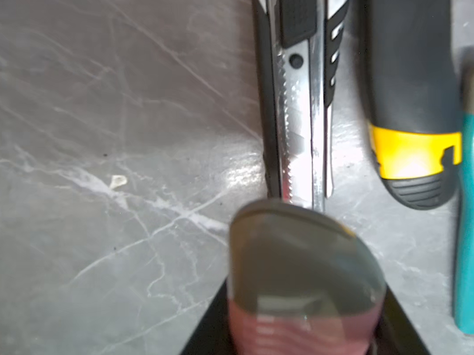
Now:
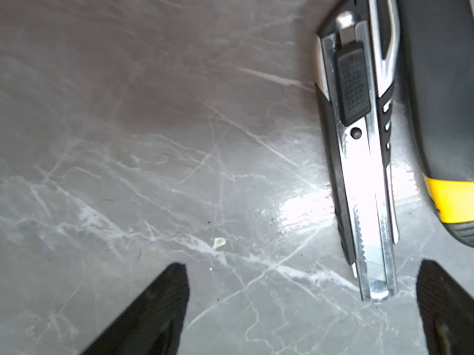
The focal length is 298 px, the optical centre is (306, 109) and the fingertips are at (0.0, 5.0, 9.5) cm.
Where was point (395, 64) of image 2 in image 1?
out of view
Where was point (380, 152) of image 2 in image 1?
[322, 89]
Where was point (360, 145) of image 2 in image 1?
[299, 76]
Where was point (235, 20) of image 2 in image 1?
out of view
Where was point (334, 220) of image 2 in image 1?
[262, 167]
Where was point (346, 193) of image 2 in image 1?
[276, 133]
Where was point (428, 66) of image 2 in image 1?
out of view
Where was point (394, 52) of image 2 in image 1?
out of view
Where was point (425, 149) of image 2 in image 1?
[374, 91]
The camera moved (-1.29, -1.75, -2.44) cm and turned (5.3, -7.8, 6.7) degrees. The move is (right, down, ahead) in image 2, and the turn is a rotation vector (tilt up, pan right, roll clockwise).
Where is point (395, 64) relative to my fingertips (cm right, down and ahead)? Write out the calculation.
In image 1: out of view, so can't triangulate
Estimated depth ≈ 13.2 cm
Right of the camera = (x - centre x) * depth / focal length = (395 - 306) * 13.2 / 298 = 3.9 cm
Down from the camera = (y - centre y) * depth / focal length = (64 - 109) * 13.2 / 298 = -2.0 cm
Offset = (right, down, depth) - fingertips = (3.9, -2.0, 13.2) - (0.0, 5.0, 9.5) = (3.9, -7.0, 3.7) cm
Would the fingertips close on that exact spot? no
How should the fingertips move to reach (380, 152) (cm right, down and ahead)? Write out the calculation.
In image 1: (322, 89)
Lens distortion: small, but non-square pixels can throw off triangulation
Estimated depth ≈ 13.9 cm
Right of the camera = (x - centre x) * depth / focal length = (380 - 306) * 13.9 / 298 = 3.5 cm
Down from the camera = (y - centre y) * depth / focal length = (152 - 109) * 13.9 / 298 = 2.0 cm
Offset = (right, down, depth) - fingertips = (3.5, 2.0, 13.9) - (0.0, 5.0, 9.5) = (3.5, -3.0, 4.4) cm
Would the fingertips close on that exact spot? no
